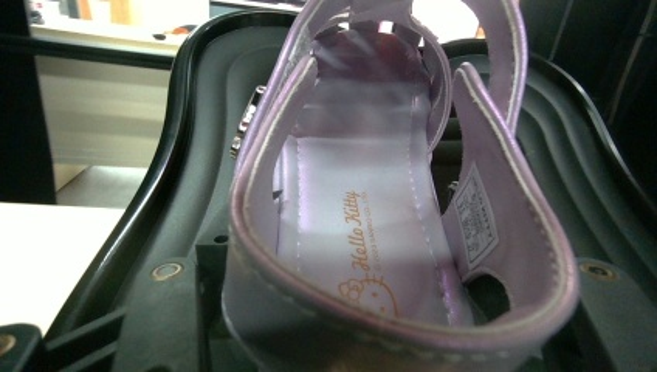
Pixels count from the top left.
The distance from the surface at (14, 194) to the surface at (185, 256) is 130 cm.
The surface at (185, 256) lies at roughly 13 cm from the camera.
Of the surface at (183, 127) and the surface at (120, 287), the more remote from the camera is the surface at (183, 127).
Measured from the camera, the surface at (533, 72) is 25 cm away.
